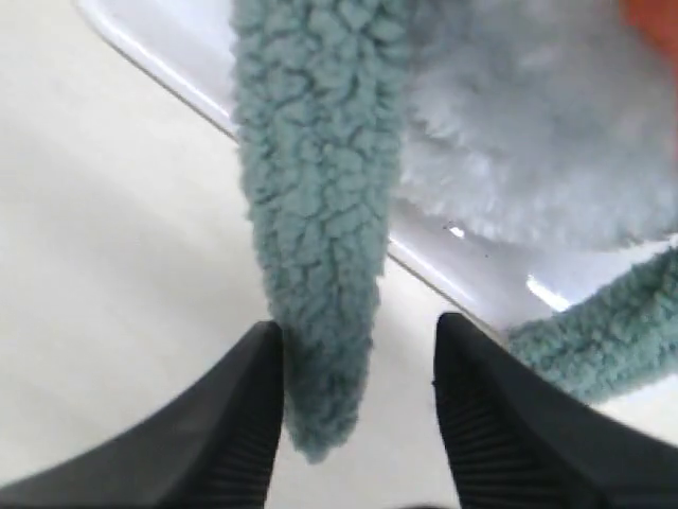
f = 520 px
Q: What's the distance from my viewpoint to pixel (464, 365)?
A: ~9.4 cm.
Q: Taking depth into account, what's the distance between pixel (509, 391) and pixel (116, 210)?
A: ~15.2 cm.
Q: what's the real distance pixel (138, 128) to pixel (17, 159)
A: ~4.2 cm.
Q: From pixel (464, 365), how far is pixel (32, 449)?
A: ~16.8 cm.
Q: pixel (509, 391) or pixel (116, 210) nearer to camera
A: Pixel (509, 391).
